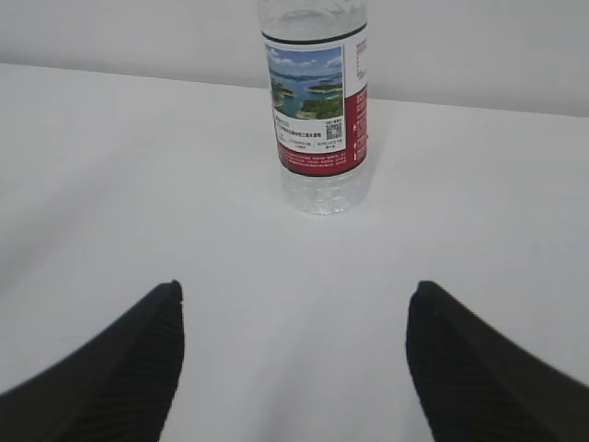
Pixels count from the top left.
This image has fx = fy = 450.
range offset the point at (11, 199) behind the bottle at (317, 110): 10.3 cm
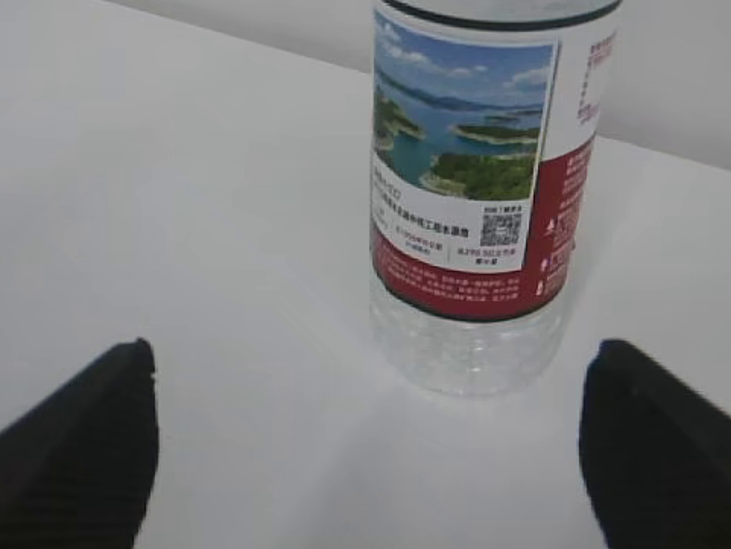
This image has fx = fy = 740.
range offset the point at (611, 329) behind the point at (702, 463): 17.8 cm
